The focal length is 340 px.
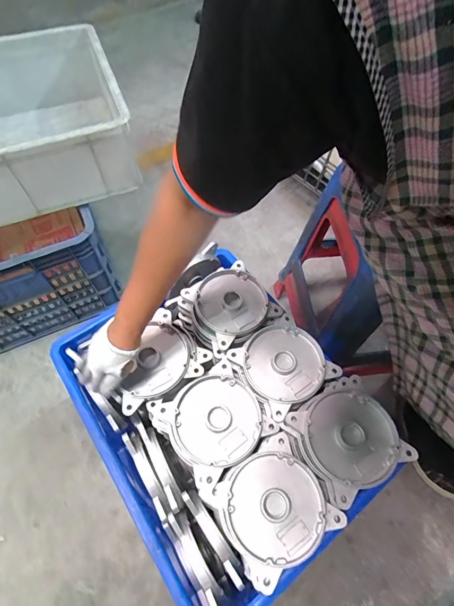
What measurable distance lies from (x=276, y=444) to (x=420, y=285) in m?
0.329

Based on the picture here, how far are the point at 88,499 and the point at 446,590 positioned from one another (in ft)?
2.632

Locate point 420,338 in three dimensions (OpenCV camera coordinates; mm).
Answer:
(293, 53, 517)

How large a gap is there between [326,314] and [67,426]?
0.794 m

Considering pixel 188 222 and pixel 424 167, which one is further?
pixel 188 222

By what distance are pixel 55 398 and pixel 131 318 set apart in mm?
590

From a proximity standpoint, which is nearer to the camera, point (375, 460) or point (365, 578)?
point (375, 460)

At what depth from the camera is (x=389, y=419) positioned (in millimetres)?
548

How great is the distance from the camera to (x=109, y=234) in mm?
1199

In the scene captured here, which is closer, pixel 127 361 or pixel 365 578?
pixel 127 361

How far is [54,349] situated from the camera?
64.4 cm

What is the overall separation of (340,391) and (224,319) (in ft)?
0.797

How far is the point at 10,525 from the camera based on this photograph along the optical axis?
76.1 cm

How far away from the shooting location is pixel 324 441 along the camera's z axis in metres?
0.535

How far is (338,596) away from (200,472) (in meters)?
0.465

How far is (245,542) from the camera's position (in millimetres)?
478

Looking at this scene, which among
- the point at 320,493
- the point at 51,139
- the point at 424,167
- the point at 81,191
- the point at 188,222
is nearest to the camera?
the point at 424,167

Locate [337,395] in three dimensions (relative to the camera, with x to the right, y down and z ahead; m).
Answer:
(0.184, 0.153, 0.567)

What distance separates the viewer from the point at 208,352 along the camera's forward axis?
646 millimetres

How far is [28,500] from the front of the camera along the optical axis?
2.596 ft

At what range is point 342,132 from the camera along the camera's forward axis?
9.52 inches

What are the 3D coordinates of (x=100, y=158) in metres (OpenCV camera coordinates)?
(-0.274, -0.312, 0.739)

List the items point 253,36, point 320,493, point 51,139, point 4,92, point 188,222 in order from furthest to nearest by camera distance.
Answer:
point 4,92 > point 51,139 > point 320,493 > point 188,222 > point 253,36
